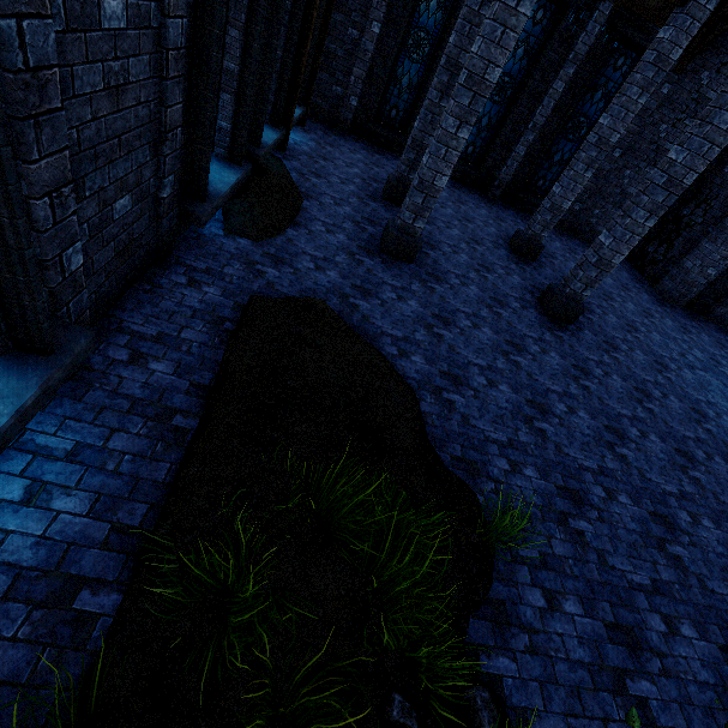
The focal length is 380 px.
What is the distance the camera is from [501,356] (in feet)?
21.7

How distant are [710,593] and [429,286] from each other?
5903 millimetres

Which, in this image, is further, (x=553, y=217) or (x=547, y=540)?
(x=553, y=217)

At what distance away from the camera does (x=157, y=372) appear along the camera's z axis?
388 centimetres

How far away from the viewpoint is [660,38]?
7.93 metres

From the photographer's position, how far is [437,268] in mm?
8233

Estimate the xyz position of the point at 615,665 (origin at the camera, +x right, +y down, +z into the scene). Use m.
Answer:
(2.30, 2.75, 3.50)

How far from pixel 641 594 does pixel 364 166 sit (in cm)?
1154

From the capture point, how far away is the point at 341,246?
7.29 metres

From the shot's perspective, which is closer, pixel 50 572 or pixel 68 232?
pixel 50 572

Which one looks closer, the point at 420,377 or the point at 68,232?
the point at 68,232

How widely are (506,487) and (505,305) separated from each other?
4.75 m

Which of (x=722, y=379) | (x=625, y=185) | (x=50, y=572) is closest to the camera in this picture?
(x=50, y=572)

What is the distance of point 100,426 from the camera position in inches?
130

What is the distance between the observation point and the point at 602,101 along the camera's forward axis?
12.7 m

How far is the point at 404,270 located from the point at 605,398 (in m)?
4.38

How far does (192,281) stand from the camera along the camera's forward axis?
5.04 meters

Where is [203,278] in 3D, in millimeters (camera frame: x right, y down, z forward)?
(-2156, -1145, 5156)

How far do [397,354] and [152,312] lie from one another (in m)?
3.17

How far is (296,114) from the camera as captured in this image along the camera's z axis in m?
10.4

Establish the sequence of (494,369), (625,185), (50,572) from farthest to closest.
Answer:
(625,185) → (494,369) → (50,572)

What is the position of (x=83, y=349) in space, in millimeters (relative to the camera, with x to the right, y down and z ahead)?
(-2287, -119, 3131)

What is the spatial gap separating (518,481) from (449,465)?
97 cm
